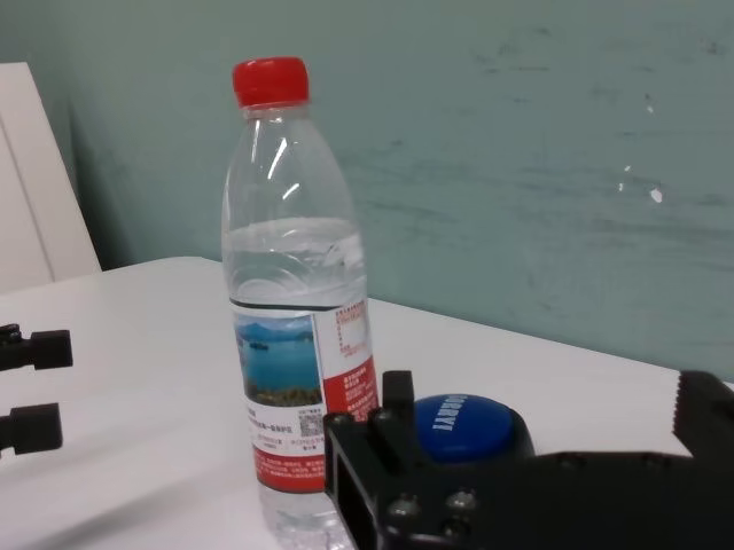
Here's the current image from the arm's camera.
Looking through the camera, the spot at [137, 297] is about 32.6 inches away.
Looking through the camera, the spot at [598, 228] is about 20.5 inches away.
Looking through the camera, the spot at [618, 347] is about 21.0 inches away.
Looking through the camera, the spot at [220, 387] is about 21.3 inches away.
